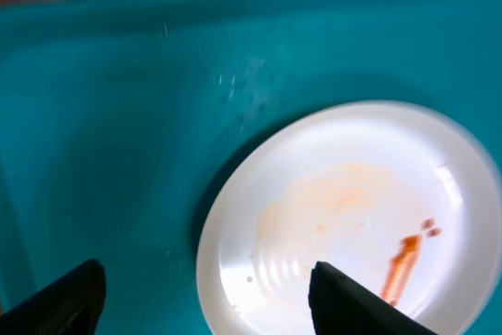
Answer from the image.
<question>Should the hand be moved left or right to match up with the tray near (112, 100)?</question>
<answer>left</answer>
<question>What forward advance puts the fingertips level with the tray? Give it in cm. No need to be exact.</question>
<answer>10</answer>
<question>Which way to the plate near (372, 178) from the tool tip, left or right?</question>
<answer>right</answer>
<question>tell me up or down in the wrist image to point at the tray</question>
<answer>up</answer>
